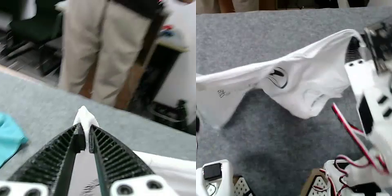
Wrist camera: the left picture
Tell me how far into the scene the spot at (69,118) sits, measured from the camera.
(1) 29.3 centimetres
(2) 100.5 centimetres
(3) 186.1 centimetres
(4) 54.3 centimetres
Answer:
4
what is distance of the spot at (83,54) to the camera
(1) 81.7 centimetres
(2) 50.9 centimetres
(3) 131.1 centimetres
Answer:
1
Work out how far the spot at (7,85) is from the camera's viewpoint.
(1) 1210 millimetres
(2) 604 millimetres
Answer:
2
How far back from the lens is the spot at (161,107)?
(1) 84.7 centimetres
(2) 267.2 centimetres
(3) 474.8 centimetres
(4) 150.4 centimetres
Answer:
4
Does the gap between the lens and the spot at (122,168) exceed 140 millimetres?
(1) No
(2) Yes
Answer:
1
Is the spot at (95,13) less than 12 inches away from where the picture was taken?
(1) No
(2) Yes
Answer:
1
